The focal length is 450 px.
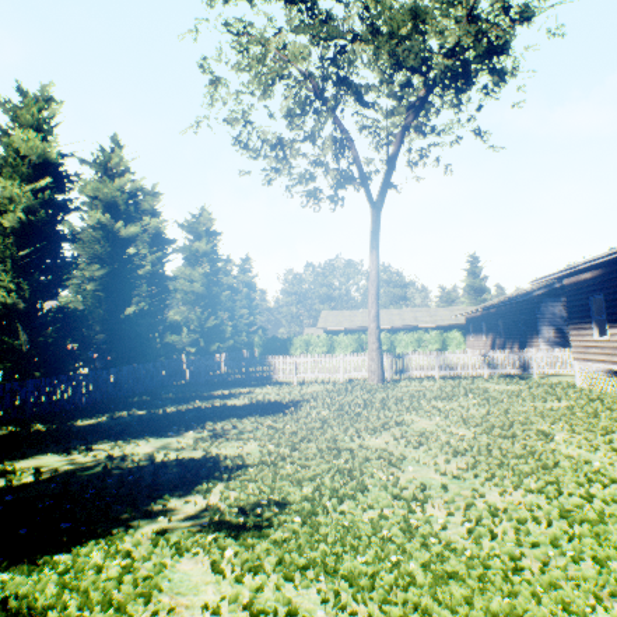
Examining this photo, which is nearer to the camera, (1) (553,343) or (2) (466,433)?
(2) (466,433)

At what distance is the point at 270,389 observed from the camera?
21.2 meters

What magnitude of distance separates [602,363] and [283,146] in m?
15.5

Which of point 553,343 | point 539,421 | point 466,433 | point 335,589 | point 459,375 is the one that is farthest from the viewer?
point 553,343

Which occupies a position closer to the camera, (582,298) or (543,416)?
(543,416)

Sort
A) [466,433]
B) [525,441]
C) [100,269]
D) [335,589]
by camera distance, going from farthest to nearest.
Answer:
[100,269]
[466,433]
[525,441]
[335,589]

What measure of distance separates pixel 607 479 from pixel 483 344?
34.4 metres

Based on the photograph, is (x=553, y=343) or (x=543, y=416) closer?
(x=543, y=416)

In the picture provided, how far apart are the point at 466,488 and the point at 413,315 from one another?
159 ft

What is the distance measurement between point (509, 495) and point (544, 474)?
100 centimetres

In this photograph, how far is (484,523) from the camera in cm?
522

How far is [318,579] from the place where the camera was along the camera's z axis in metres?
4.36

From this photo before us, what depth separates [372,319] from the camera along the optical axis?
2195cm

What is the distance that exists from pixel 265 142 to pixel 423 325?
110ft

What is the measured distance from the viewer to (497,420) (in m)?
11.2

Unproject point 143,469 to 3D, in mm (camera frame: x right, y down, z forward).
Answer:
(-2823, 2735, 8386)

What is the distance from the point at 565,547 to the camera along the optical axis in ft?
15.3

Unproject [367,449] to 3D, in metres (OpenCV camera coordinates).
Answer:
(1.16, 2.66, 8.87)

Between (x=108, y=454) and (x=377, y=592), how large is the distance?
21.7 feet

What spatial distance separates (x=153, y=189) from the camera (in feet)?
97.1

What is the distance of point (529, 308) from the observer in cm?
2735

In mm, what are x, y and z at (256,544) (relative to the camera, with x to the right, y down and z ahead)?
(-521, 2473, 5123)

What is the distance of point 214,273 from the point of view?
3895 centimetres
